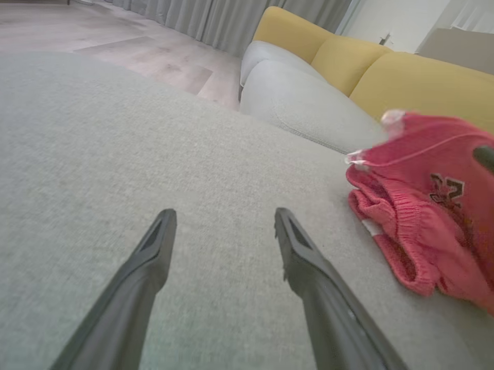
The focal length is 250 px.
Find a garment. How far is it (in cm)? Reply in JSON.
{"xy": [429, 226], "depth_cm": 20.4}
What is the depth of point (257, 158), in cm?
28.3
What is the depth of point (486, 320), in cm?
21.6
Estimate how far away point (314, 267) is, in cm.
7.6
